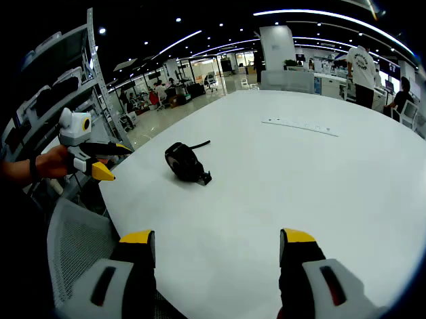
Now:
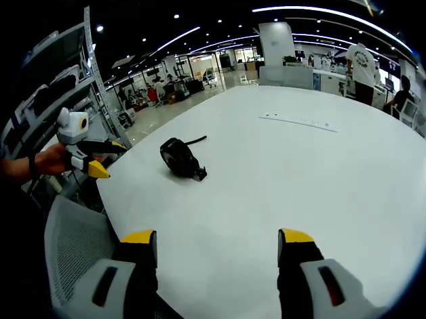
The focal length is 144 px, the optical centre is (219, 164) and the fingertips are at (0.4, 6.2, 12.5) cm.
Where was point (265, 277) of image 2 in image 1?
[266, 280]
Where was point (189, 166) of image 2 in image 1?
[194, 171]
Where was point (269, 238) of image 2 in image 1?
[271, 239]
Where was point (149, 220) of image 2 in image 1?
[153, 223]
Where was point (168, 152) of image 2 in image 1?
[173, 156]
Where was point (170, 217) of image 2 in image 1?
[173, 220]
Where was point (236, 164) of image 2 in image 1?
[240, 168]
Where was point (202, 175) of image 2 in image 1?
[207, 179]
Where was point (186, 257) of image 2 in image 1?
[188, 260]
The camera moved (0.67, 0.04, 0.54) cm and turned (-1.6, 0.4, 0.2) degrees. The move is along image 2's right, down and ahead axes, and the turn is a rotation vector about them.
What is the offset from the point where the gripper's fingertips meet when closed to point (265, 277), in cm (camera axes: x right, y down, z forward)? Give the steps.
Match in image 1: (266, 280)
Lens distortion: too large to triangulate
Depth ≈ 14.4 cm
Right of the camera ≈ 6.4 cm
Down from the camera ≈ 15.6 cm
From the fingertips = (right, down, depth) - fingertips = (6.4, 15.6, 14.4) - (0.4, 6.2, 12.5) = (6.0, 9.4, 1.9) cm
Would closing now pinch that exact spot? no
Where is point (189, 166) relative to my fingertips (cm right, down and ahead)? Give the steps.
Match in image 1: (194, 171)
Lens distortion: small
Without the rotation = (194, 171) rotated by (1.6, -0.4, -0.2) degrees = (193, 167)
Disparity in x = 193 - 189 = 4 px, too small to triangulate
Depth ≈ 31.6 cm
Right of the camera ≈ -6.6 cm
Down from the camera ≈ 0.6 cm
From the fingertips = (right, down, depth) - fingertips = (-6.6, 0.6, 31.6) - (0.4, 6.2, 12.5) = (-7.0, -5.6, 19.1) cm
Would closing now pinch that exact spot? no
